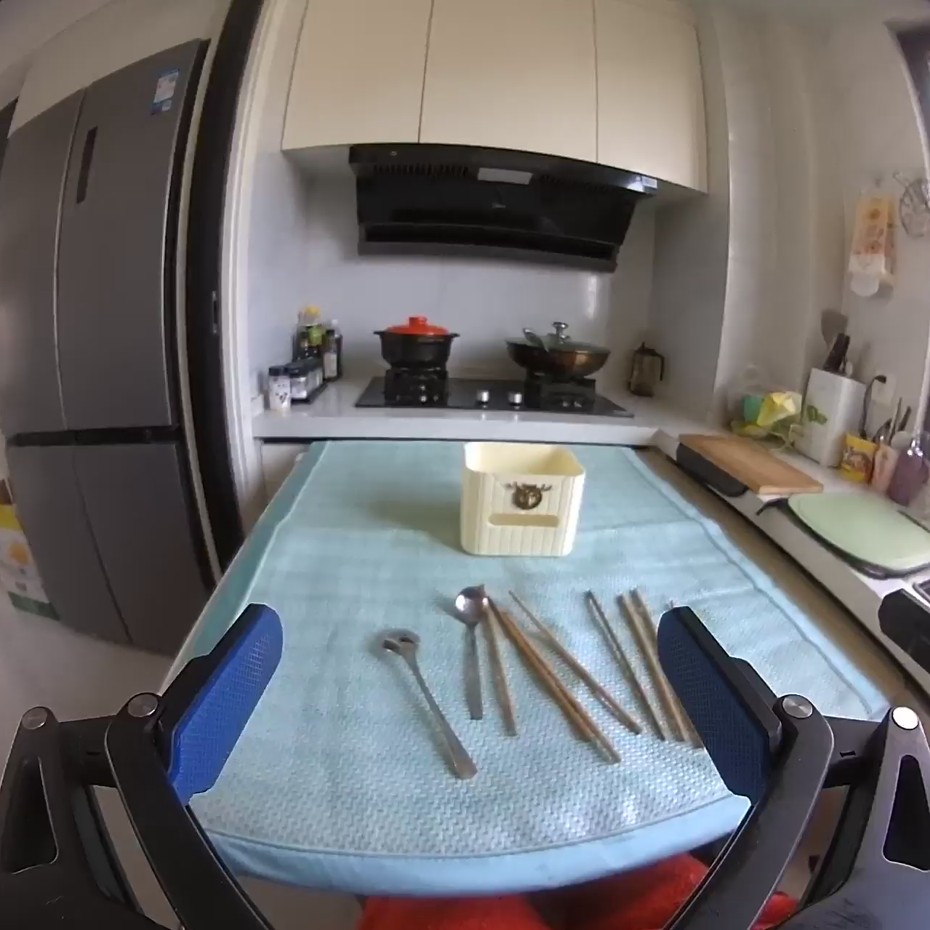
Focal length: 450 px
The metal spoon @ (399, 641) is at a depth of 45.6 cm.
The pale blue woven cloth is at a depth of 28.2 cm.
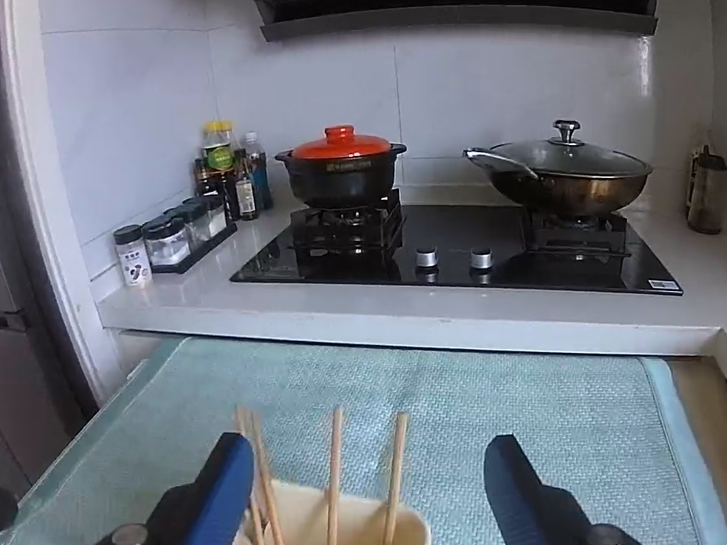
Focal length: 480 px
The pot @ (345, 168) is at a depth of 83.6 cm.
